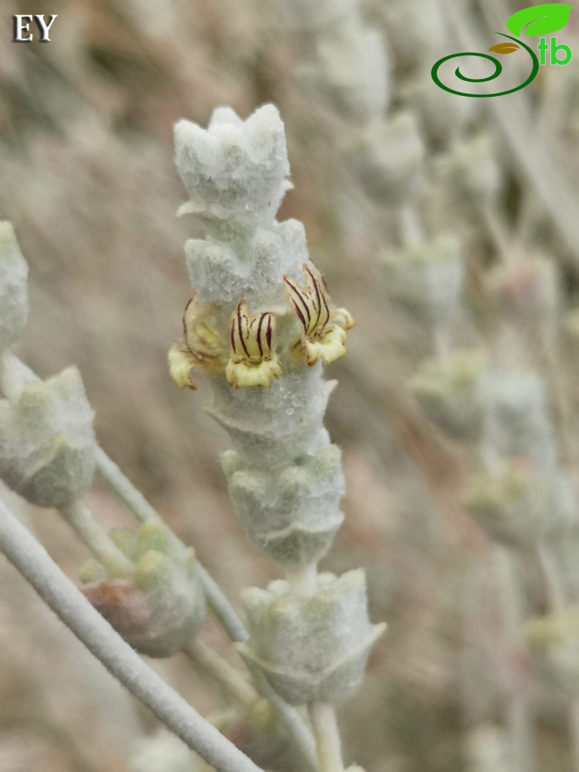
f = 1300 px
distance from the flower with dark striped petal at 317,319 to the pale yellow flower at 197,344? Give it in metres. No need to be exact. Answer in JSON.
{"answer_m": 0.01}
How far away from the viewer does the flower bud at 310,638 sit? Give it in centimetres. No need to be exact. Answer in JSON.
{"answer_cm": 11}
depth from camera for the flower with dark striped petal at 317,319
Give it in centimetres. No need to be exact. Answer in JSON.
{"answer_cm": 10}
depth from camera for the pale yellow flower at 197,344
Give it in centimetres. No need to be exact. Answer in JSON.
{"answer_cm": 11}
